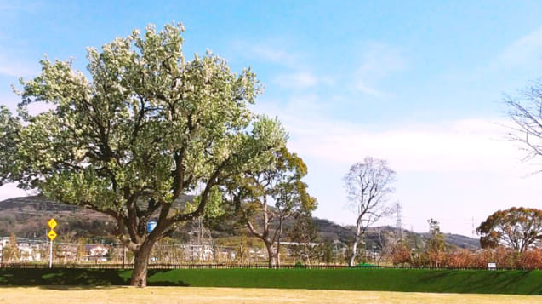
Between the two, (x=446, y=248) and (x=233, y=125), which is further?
(x=446, y=248)

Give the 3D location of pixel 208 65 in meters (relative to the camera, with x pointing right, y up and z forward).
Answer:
(-2.67, 3.73, 22.29)

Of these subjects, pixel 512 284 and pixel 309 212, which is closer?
pixel 512 284

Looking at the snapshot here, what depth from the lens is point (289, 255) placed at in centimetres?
5130

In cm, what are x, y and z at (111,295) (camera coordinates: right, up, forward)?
(-608, -546, 1979)

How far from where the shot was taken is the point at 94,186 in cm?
2148

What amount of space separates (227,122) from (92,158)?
633 cm

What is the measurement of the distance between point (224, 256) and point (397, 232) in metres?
18.4

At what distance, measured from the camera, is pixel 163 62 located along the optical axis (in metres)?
21.9

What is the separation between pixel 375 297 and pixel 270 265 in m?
11.9

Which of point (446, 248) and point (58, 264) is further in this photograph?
point (446, 248)

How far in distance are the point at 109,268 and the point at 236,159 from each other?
9.34 m

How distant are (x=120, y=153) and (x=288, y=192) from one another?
14620 millimetres

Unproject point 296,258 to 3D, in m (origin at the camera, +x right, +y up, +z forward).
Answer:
(2.41, -10.09, 49.53)

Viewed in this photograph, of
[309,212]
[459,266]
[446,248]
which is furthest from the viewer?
[446,248]

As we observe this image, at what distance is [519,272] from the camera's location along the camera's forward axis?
22915mm

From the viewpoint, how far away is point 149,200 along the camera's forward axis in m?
25.8

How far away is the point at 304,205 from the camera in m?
36.4

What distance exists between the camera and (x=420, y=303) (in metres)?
17.2

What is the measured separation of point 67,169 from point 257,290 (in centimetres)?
1006

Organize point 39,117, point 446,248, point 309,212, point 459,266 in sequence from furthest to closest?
point 446,248
point 309,212
point 459,266
point 39,117

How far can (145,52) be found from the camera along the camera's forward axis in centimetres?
2192

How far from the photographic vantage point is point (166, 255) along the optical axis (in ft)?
144
